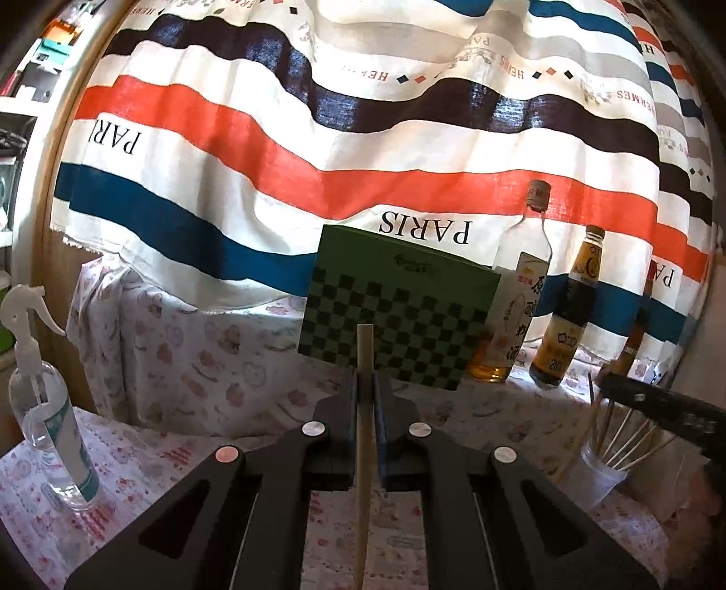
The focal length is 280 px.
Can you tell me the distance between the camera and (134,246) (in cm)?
26.4

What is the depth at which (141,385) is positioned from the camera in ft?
1.01

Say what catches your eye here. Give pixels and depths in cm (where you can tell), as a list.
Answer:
- floral tablecloth [227,372]: 31.7 cm
- pale wooden chopstick [364,363]: 12.9 cm
- clear plastic cup [595,477]

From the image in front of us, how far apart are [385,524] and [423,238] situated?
35.2 centimetres

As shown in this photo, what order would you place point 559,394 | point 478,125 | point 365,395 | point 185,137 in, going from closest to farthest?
point 365,395, point 185,137, point 478,125, point 559,394

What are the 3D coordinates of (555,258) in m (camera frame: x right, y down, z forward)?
(0.269, -0.063, 0.317)

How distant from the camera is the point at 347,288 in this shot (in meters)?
0.26

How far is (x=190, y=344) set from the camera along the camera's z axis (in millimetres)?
314

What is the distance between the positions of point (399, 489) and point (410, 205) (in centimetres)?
34.3

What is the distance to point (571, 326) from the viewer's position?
12.27 inches

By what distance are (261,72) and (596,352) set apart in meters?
0.58

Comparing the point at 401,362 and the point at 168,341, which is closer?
the point at 401,362

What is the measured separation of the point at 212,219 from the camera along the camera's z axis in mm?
292

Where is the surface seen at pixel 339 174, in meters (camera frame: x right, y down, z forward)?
(-0.026, -0.157, 0.317)

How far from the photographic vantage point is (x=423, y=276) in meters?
0.25

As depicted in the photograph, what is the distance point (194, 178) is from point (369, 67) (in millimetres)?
290

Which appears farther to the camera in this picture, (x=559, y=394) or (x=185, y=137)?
(x=559, y=394)

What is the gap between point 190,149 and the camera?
252mm
